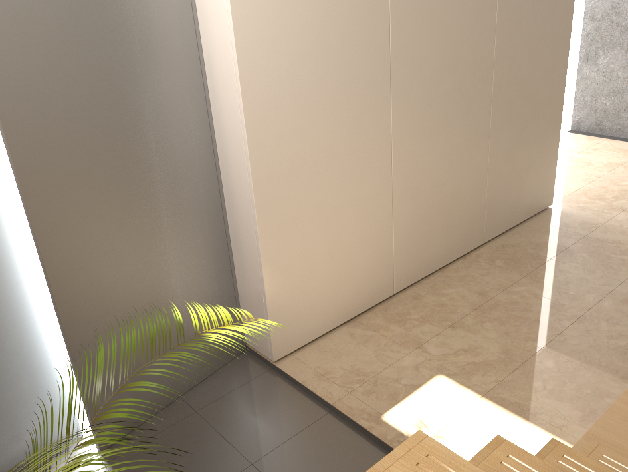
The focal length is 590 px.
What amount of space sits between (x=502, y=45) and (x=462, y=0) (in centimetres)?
44

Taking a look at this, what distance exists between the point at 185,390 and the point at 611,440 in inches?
65.0

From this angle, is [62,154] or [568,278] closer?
[62,154]

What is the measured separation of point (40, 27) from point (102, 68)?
0.75ft

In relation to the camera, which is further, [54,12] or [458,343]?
[458,343]

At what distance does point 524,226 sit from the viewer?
12.4 ft

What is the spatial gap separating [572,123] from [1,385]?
525 centimetres

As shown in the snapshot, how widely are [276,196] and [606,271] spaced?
1935mm

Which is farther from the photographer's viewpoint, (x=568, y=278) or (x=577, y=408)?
(x=568, y=278)

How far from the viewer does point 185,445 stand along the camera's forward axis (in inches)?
89.4

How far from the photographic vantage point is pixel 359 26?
2429 millimetres

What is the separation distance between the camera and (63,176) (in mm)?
1910

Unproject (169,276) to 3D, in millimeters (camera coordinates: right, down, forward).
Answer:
(-575, 162, 2347)

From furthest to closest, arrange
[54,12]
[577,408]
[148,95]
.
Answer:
[577,408]
[148,95]
[54,12]

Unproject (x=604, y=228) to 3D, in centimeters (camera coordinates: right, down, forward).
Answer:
(180, -5, 365)

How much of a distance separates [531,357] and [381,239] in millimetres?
873

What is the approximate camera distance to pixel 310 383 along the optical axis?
2.51 m

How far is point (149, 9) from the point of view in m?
2.03

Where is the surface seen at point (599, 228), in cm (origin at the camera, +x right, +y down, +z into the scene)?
(177, -5, 366)

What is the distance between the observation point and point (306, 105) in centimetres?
236

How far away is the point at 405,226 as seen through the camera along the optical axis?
300cm

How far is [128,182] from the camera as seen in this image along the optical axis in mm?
2105

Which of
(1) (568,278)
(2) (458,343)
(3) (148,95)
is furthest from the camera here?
(1) (568,278)
